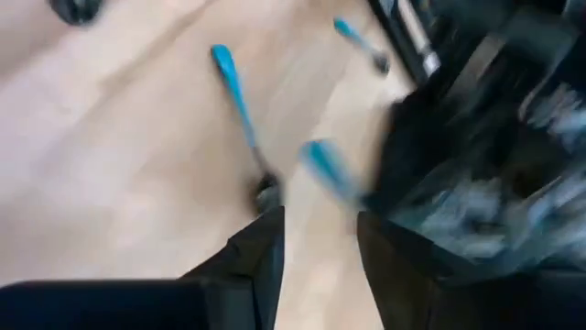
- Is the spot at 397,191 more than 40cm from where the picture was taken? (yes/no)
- No.
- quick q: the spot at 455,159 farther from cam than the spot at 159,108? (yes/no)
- No.
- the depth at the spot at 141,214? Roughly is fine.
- 23cm.
